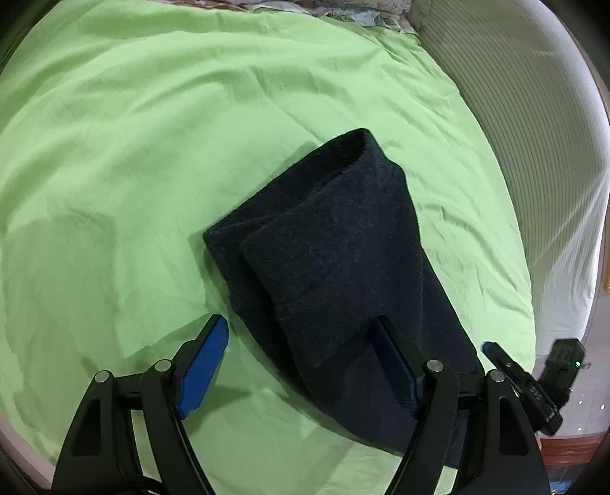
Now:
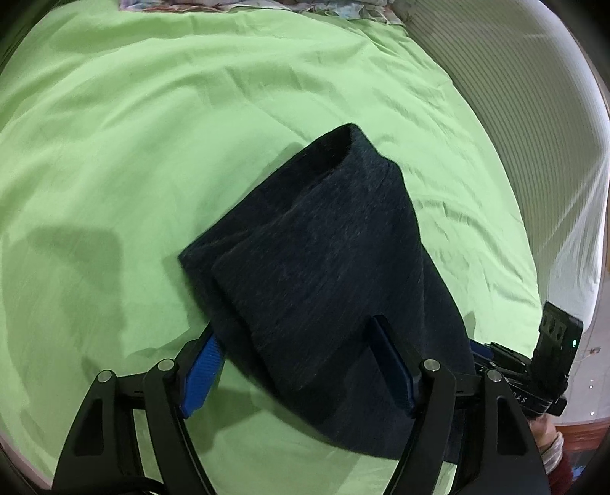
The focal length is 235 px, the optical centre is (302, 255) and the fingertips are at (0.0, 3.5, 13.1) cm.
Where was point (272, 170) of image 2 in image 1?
[288, 164]
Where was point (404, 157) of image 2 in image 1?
[407, 162]
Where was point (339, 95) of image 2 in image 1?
[350, 99]
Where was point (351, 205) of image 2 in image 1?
[364, 198]
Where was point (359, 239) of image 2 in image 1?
[370, 229]
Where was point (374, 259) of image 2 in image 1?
[382, 250]
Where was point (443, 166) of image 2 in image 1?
[443, 172]
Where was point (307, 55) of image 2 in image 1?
[324, 60]
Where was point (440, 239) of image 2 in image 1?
[437, 241]
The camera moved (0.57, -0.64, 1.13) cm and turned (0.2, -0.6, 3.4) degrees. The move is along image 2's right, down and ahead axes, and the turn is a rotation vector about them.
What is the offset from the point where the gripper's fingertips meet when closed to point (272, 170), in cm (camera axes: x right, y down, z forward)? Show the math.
Match in image 1: (288, 164)
Lens distortion: small
Corrected for the turn = (288, 164) rotated by (-0.2, 0.6, -3.4) degrees = (285, 166)
Shift in x = 285 - 272 = 13 px
Pixels from centre = 285 - 302 = -17 px
Depth = (focal length * move right - pixels from centre * move ahead) / shift = (235 * 0.57 - (-17) * 1.13) / 13 = (133.95 - (-19.21)) / 13 = 153.16 / 13 = 11.8 cm
Right of the camera: about -1.6 cm
Down from the camera: about -4.5 cm
Offset = (right, down, depth) - fingertips = (-1.6, -4.5, 11.8) - (0.0, 3.5, 13.1) = (-1.6, -8.0, -1.3) cm
Between the fingers? no
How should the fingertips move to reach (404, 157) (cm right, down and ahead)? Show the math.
Match in image 1: (407, 162)
Lens distortion: too large to triangulate
Estimated depth: about 17.5 cm
Right of the camera: about 8.7 cm
Down from the camera: about -8.3 cm
Offset = (right, down, depth) - fingertips = (8.7, -8.3, 17.5) - (0.0, 3.5, 13.1) = (8.7, -11.8, 4.4) cm
Between the fingers? no
